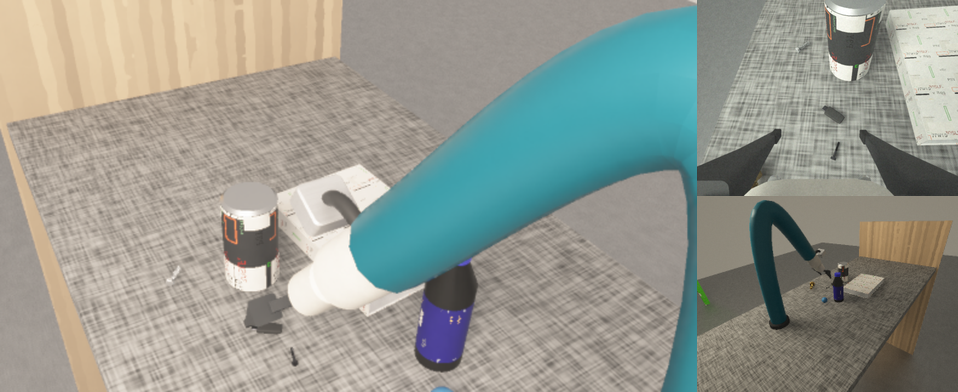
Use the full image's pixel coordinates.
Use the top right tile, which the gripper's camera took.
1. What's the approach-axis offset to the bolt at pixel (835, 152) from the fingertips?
5.0 centimetres
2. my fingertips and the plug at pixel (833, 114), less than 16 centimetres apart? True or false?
True
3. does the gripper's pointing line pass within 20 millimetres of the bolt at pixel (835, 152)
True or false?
False
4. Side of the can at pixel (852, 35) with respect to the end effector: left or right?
Right
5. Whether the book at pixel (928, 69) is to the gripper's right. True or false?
True
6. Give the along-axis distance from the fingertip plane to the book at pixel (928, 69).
8.4 centimetres
